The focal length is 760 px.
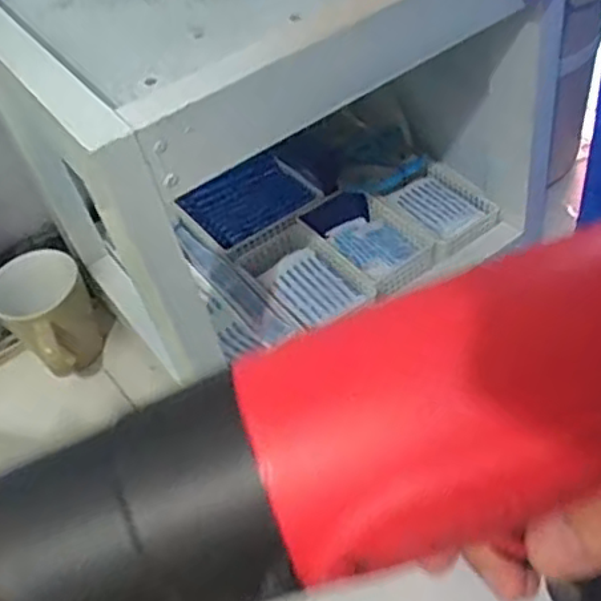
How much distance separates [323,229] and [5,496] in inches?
21.18

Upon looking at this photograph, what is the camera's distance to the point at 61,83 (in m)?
0.42

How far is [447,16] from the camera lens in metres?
0.49

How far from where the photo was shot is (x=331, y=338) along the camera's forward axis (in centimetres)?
21.9

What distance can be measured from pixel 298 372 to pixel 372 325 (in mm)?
27

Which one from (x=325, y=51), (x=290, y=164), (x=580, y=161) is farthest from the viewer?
(x=580, y=161)

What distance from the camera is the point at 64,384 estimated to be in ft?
2.45

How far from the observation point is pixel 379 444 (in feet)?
0.62

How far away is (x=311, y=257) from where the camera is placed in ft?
2.26

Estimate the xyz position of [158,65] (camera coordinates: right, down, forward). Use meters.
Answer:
(-0.088, -0.148, 0.486)

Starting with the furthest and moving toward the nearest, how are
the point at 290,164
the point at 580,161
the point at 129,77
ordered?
the point at 580,161, the point at 290,164, the point at 129,77

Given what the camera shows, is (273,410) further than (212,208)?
No

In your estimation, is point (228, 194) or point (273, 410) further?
point (228, 194)

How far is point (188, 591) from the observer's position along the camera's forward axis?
0.19 m

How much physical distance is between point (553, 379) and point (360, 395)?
51 millimetres

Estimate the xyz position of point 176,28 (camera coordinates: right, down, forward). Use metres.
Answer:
(-0.083, -0.184, 0.519)

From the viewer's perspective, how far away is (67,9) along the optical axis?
1.802ft

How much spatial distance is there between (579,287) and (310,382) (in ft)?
0.27

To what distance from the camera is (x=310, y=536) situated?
0.18m

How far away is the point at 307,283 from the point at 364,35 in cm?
27.4

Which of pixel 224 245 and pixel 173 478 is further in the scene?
pixel 224 245

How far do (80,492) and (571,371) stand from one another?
0.13 metres

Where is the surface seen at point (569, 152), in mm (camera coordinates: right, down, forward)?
(328, -180, 893)
